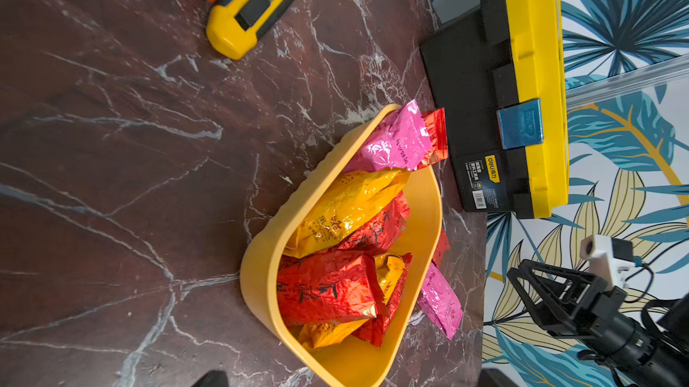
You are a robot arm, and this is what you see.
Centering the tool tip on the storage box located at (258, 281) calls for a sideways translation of 5.9 centimeters to the left.
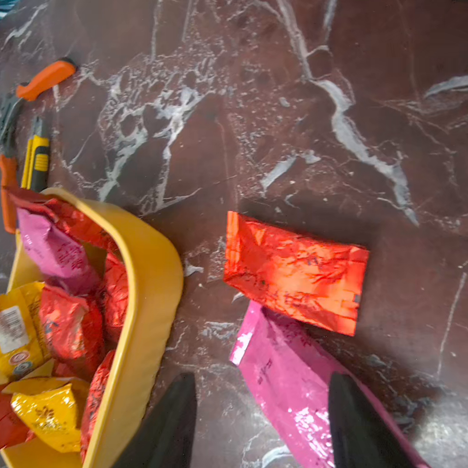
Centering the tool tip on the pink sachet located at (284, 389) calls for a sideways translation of 1.4 centimeters to the right.
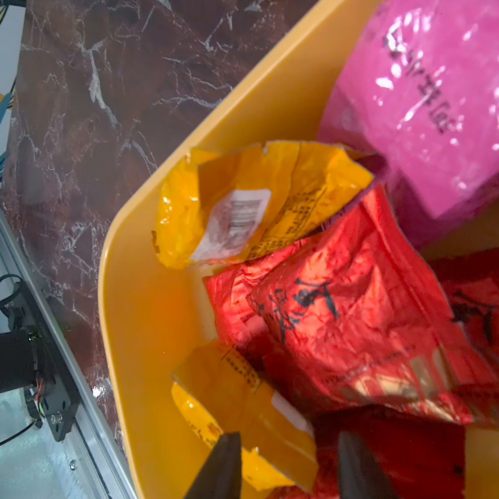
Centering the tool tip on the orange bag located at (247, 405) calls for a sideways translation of 1.4 centimeters to the left.
